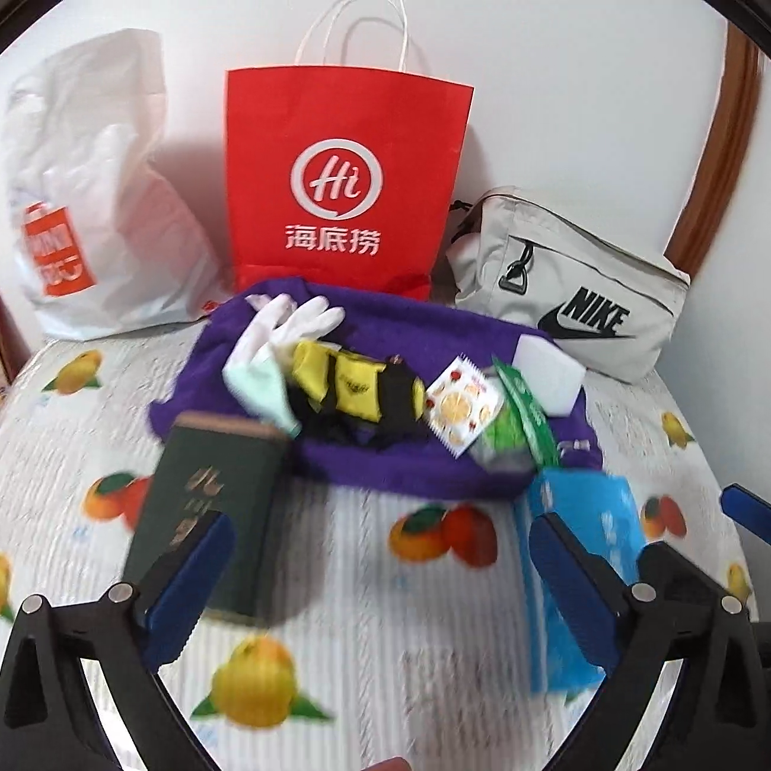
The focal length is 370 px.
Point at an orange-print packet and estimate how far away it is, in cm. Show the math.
Pixel: (462, 407)
Edge pixels: (434, 432), (486, 377)
Size in the image = sqrt((486 - 434)**2 + (432 - 377)**2) = 76 px
Physical size ~ 6.6 cm
Distance from the camera = focal length * physical size / size in the image = 370 * 6.6 / 76 = 32.1 cm
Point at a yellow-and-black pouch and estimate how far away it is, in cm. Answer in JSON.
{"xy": [353, 386], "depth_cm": 29.3}
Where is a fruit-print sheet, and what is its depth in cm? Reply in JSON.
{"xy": [365, 665], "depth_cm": 18.8}
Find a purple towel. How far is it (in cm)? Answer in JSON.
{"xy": [388, 338], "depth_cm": 38.6}
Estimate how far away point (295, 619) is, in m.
0.202
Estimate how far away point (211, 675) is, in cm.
16.4
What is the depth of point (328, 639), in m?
0.197
